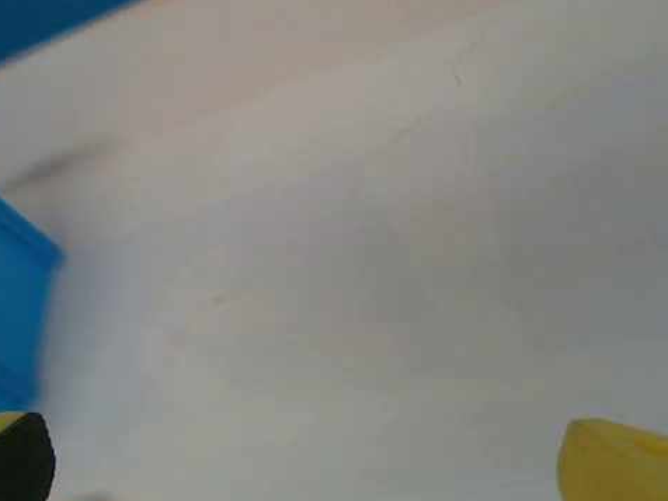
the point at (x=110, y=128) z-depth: 56.3 cm
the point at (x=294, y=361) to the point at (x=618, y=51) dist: 30.9 cm
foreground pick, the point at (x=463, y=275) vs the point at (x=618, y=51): the point at (x=463, y=275)
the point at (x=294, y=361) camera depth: 34.8 cm
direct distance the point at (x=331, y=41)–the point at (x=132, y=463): 38.2 cm
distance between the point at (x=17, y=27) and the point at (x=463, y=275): 43.4 cm
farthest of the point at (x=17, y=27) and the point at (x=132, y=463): the point at (x=17, y=27)
